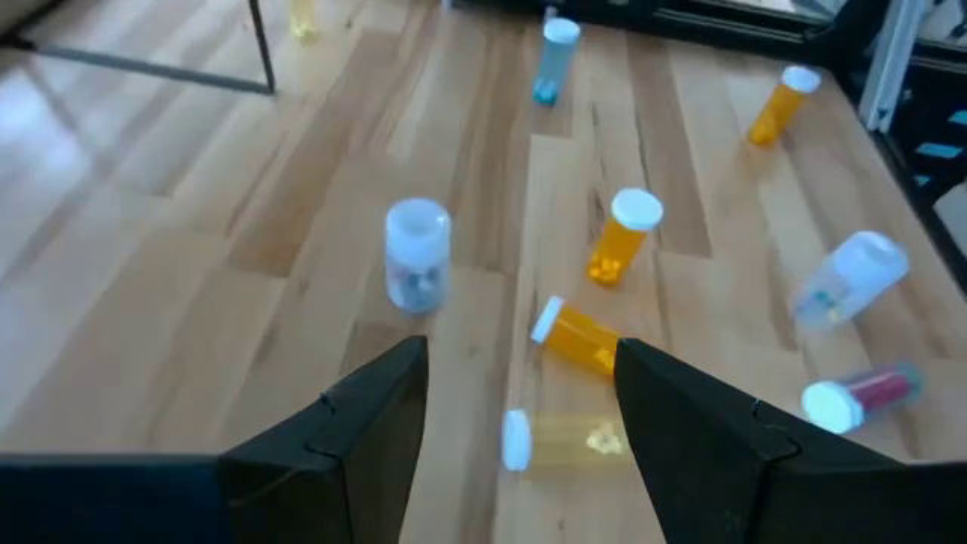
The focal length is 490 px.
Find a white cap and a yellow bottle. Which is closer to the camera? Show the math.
White cap: pixel (636, 206), depth ≈ 26.4 cm
Yellow bottle: pixel (801, 80), depth ≈ 37.1 cm
Compare the depths: 26.4 < 37.1
Closer to the camera: white cap
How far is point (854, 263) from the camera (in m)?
0.270
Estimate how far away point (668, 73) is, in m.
0.468
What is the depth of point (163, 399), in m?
0.232
